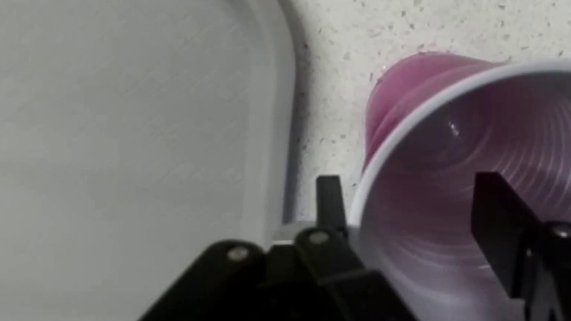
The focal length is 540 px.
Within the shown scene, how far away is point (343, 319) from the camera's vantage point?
0.296 ft

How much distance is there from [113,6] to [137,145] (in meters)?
0.064

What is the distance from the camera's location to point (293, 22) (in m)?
0.235

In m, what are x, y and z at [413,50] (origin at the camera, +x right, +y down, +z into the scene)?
(0.057, -0.049, 0.236)

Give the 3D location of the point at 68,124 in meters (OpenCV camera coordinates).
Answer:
(-0.101, -0.017, 0.256)

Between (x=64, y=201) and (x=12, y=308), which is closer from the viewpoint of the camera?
(x=64, y=201)

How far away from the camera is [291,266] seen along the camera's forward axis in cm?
12.2

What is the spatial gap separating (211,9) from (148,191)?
93 mm

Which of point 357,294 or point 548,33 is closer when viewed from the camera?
point 357,294

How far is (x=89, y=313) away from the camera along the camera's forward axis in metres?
0.293

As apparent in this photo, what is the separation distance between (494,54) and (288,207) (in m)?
0.119

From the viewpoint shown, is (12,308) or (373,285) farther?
(12,308)

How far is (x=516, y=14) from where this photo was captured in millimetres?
228

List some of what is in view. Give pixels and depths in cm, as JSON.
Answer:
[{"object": "grey tray", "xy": [57, 149], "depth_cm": 26.0}]

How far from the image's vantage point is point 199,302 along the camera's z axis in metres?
0.104

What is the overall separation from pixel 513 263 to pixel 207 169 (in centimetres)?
16.1

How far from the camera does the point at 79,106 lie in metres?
0.252

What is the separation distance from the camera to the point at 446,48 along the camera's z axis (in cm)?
23.5
